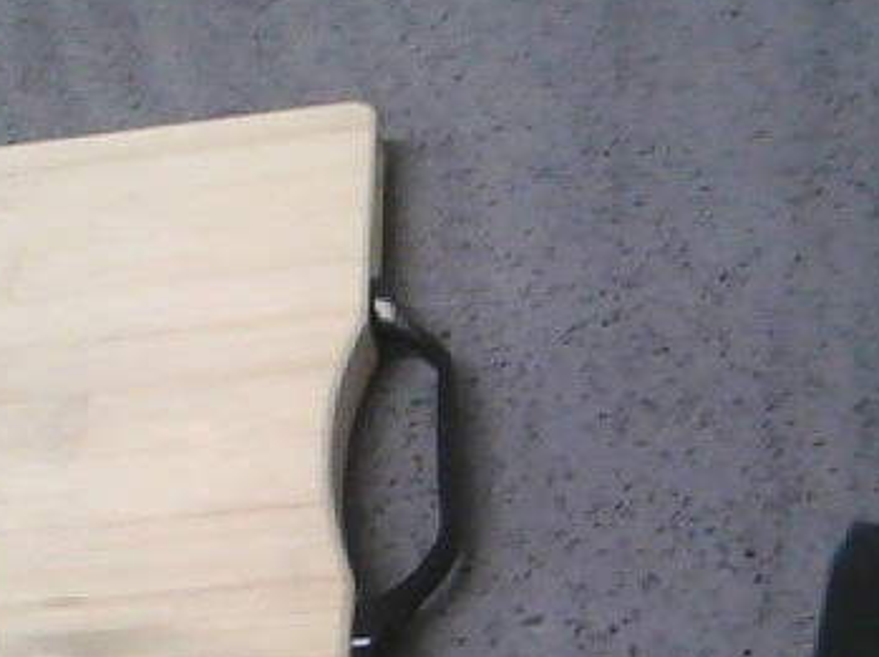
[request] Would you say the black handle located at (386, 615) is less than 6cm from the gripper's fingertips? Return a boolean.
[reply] false
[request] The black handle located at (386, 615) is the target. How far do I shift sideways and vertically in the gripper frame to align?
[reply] left by 0.6cm and down by 7.7cm
